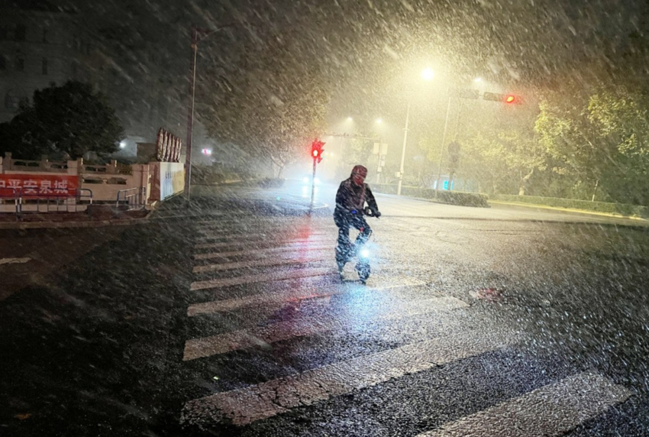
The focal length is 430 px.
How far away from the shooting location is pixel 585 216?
30.1 m

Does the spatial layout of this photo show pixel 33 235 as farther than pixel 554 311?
Yes

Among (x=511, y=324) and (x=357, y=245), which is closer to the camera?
(x=511, y=324)

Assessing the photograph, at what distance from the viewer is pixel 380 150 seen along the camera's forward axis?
44.8m

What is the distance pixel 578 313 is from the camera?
6176 millimetres

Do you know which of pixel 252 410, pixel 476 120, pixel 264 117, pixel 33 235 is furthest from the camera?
pixel 476 120

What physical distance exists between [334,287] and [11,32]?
50836 mm

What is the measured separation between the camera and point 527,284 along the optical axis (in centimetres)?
775

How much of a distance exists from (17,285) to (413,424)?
604 centimetres

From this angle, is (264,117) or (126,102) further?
(126,102)

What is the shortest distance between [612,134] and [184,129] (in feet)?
170

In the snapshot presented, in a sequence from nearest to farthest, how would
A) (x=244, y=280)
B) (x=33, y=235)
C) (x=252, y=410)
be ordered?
(x=252, y=410) → (x=244, y=280) → (x=33, y=235)

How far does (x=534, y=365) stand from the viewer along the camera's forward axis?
4.30 m

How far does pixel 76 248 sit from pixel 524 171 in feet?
162

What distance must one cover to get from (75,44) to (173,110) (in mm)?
17059

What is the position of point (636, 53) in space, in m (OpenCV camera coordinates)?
(19.95, -10.54, 27.48)

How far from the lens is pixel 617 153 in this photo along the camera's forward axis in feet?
110

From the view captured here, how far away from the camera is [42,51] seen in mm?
42750

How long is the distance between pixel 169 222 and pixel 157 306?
360 inches

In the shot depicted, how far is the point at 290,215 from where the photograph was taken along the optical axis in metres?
17.8

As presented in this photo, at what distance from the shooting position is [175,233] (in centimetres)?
1195

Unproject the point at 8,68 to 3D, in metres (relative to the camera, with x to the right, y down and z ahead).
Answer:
(-31.00, -14.78, 42.22)

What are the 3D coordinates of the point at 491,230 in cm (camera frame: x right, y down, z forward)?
(623, 46, 1608)
